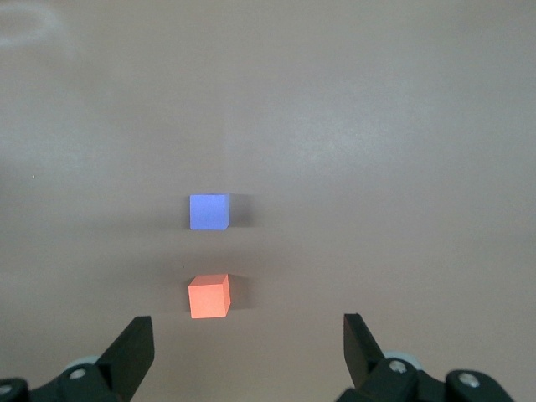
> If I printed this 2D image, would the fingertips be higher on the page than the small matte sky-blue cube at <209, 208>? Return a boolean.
False.
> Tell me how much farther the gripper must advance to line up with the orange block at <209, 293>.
0.394 metres.
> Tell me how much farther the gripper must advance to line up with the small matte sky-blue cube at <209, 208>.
0.392 metres.
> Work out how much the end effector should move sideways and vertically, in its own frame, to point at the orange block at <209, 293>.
Shift 0.092 metres to the left and 0.148 metres down.
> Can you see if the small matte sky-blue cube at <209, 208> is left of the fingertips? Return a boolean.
true
